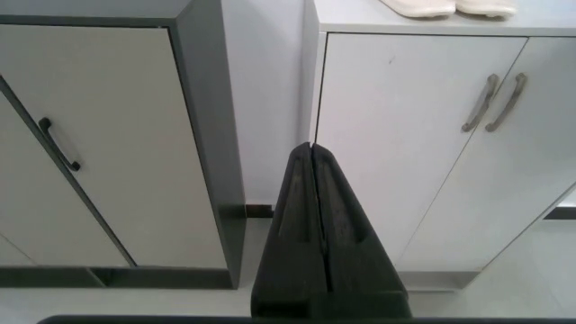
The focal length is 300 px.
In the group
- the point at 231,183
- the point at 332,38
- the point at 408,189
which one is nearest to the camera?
the point at 332,38

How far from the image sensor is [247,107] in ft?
2.023

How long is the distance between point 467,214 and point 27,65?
656 mm

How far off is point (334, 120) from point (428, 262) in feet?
1.453

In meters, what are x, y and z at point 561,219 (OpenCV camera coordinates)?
(0.814, 0.155, 0.857)

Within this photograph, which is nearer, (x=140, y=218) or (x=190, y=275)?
(x=140, y=218)

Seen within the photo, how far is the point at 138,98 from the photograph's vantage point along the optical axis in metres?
0.346

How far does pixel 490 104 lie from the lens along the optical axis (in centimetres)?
35.0

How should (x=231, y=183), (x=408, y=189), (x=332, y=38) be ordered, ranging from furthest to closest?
(x=231, y=183) → (x=408, y=189) → (x=332, y=38)

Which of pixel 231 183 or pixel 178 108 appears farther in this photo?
pixel 231 183

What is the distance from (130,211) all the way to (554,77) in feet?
2.012

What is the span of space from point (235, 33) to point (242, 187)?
1.282 feet

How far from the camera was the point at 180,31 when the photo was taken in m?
0.305

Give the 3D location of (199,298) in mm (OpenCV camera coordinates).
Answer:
(-208, 315, 700)

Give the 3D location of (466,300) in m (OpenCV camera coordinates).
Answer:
(0.437, 0.323, 0.703)

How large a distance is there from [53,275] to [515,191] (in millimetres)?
974

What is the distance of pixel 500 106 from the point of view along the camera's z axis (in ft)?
1.156

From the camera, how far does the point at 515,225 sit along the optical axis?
0.531 m

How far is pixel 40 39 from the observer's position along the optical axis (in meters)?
0.297

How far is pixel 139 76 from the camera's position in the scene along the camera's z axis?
0.327 m

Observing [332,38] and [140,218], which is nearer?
[332,38]

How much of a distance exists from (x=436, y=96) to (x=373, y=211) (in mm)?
221

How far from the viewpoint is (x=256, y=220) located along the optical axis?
86.5cm
